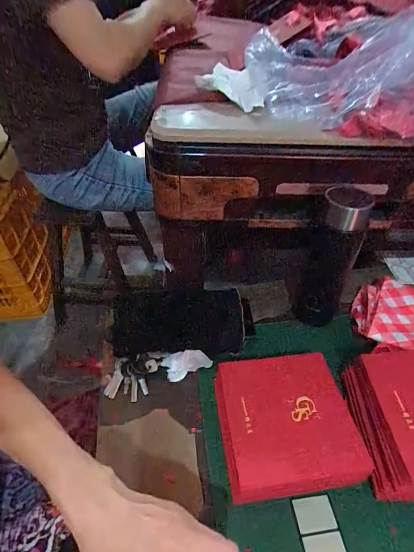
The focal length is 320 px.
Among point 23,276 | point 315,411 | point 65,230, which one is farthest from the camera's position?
point 23,276

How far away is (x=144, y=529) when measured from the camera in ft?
0.82

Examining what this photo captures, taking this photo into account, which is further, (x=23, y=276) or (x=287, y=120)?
(x=23, y=276)

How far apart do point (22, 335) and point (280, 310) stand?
91.7cm

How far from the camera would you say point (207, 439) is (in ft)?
1.24

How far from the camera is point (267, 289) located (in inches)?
21.45

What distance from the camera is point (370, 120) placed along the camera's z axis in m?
0.35

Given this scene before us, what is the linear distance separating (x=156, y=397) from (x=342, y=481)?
9.20 inches

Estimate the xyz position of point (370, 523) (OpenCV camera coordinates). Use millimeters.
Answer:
(167, 253, 323)

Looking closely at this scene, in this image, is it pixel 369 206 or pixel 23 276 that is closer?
pixel 369 206

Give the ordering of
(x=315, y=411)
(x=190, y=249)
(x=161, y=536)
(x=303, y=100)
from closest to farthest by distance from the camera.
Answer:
1. (x=161, y=536)
2. (x=315, y=411)
3. (x=303, y=100)
4. (x=190, y=249)

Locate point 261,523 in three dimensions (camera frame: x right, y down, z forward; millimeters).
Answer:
(55, 250, 319)

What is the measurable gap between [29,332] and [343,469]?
1052mm

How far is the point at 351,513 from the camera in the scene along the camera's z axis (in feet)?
1.07

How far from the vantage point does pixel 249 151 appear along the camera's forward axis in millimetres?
370

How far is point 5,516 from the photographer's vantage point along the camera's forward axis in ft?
1.16

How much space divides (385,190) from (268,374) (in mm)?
280

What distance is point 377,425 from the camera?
0.35 m

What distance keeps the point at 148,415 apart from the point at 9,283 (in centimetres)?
82.2

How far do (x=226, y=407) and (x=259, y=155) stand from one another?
30.0cm

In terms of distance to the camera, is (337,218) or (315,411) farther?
(337,218)

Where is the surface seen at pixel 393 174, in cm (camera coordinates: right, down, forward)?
(23.1, -12.6, 39.2)

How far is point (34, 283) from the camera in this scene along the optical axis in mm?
1021
